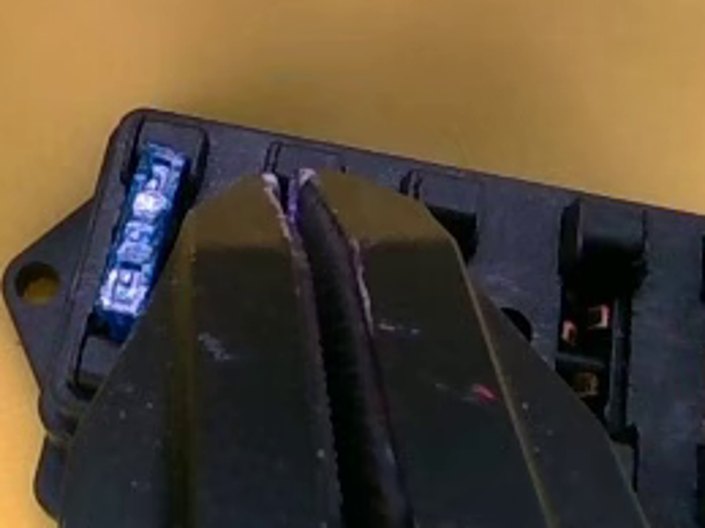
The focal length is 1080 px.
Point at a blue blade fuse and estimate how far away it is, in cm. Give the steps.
Location: (151, 210)
Opposite edges: (113, 336), (168, 148)
Span in the image = sqrt((168 - 113)^2 + (336 - 148)^2) = 196 px
Physical span ≈ 2.2 cm
Depth = focal length * physical span / span in the image = 1080 * 2.2 / 196 = 12.1 cm
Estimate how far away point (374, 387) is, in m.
0.066
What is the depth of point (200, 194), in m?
0.127
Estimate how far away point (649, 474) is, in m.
0.110
